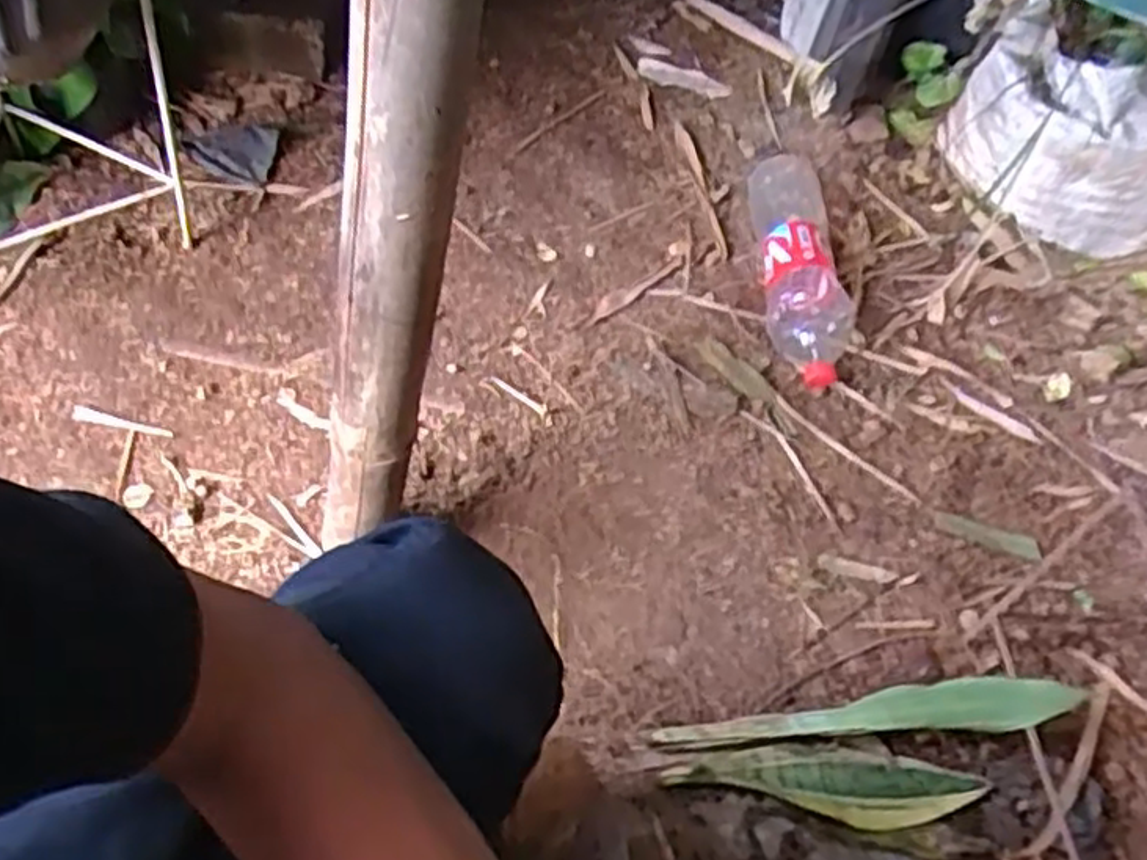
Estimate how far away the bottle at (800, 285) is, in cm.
118.6
